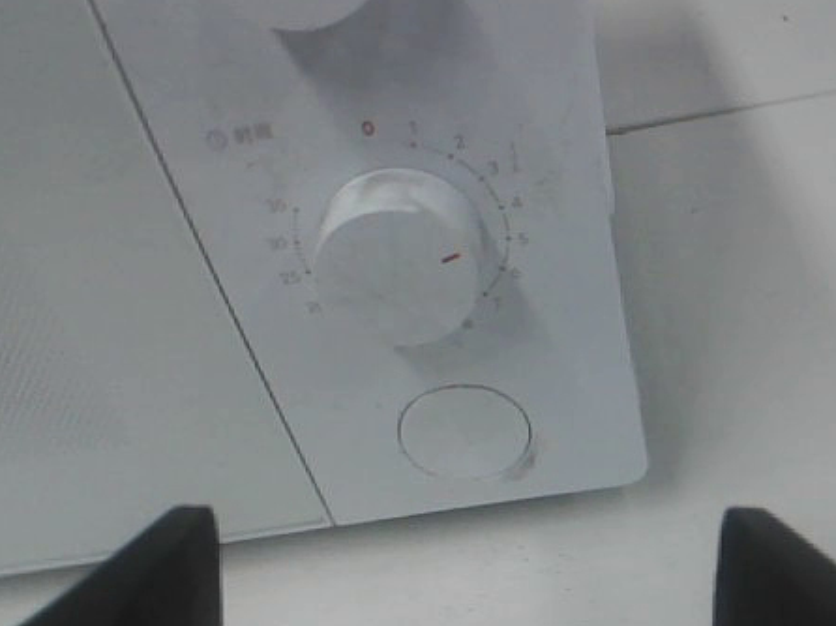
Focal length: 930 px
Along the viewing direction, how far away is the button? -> about 25.3 cm
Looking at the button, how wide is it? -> about 3.6 cm
